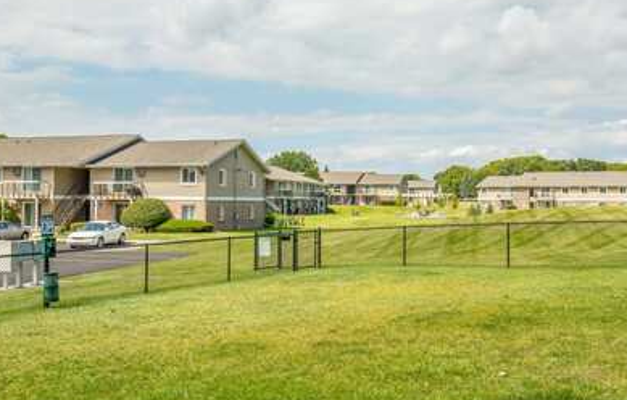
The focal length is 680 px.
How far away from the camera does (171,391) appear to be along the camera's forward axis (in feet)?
24.2

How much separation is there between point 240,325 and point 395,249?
2059 centimetres

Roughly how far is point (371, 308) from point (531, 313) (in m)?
2.81

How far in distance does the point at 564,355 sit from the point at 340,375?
300cm

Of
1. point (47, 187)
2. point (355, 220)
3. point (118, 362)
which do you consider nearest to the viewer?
point (118, 362)

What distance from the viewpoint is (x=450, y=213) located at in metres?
78.9

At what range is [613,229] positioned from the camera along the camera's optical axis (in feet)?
126

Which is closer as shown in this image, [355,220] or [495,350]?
[495,350]

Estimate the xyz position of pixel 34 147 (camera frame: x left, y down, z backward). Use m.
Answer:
(23.96, -4.49, -56.99)

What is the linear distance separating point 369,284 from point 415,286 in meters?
1.18

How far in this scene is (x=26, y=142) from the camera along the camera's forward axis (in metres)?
58.6

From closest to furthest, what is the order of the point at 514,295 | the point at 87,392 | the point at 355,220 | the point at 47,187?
1. the point at 87,392
2. the point at 514,295
3. the point at 47,187
4. the point at 355,220

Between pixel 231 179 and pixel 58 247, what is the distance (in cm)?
1883

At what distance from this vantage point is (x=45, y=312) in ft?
44.2

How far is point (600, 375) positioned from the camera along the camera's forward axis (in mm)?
7989

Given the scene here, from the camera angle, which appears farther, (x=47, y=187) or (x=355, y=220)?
(x=355, y=220)

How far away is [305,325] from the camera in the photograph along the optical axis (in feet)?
36.9

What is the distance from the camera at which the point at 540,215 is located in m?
55.8

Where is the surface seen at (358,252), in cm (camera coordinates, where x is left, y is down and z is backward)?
(-195, 230, -3008)

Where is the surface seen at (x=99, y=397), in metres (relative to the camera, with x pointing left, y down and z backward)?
(2.29, 2.10, -7.17)

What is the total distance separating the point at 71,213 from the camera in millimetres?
53590

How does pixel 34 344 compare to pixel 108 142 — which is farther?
pixel 108 142

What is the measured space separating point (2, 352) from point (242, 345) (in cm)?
339
